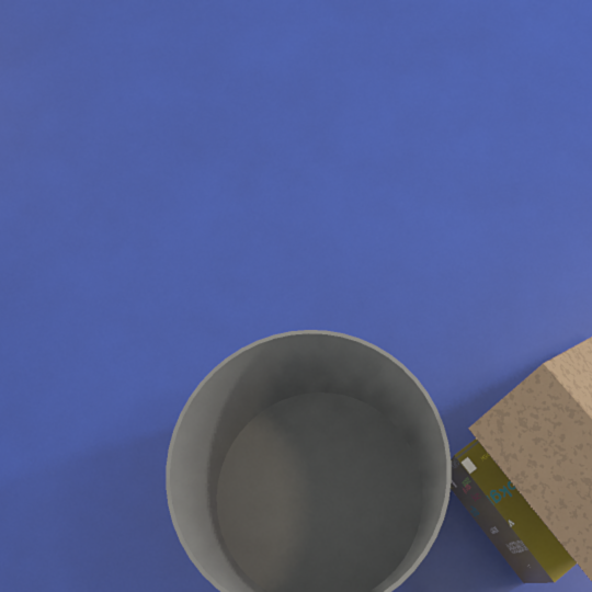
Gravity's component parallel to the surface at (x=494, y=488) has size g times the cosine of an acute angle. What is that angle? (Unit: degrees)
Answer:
90
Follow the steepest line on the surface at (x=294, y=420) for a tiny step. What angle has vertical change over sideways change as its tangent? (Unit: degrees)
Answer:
0
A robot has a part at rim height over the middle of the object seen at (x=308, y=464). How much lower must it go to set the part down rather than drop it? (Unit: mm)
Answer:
104
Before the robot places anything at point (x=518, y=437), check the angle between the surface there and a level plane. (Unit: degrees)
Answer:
44
